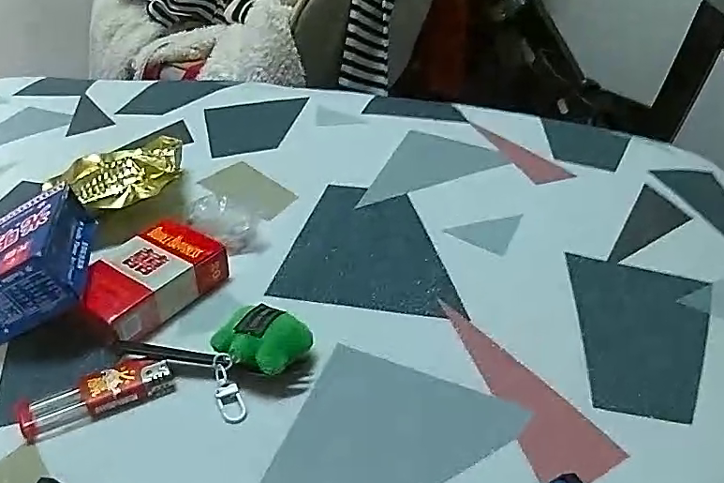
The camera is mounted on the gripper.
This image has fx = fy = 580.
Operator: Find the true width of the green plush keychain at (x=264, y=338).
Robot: About 4.2 cm.
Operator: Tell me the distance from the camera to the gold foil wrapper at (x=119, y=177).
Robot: About 38.2 cm.
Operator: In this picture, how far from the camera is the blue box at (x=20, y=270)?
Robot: About 27.1 cm.
